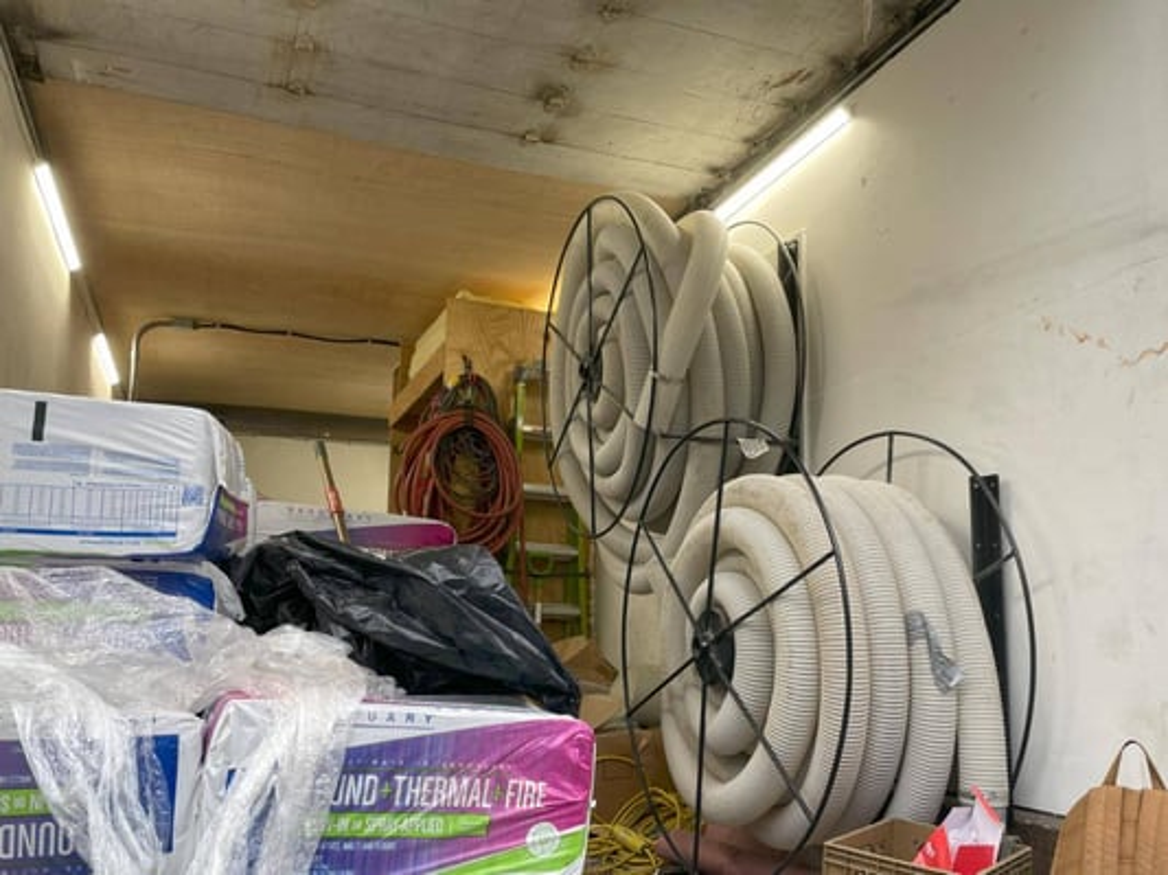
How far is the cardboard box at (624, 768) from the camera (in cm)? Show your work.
Edge pixels: (609, 728), (609, 821)
Actual size ≈ 28.1 cm
Size in the image = 821 - 728 = 93 px
Focal length ≈ 920 px
Depth = focal length × actual size / size in the image = 920 × 28.1 / 93 = 278.0 cm
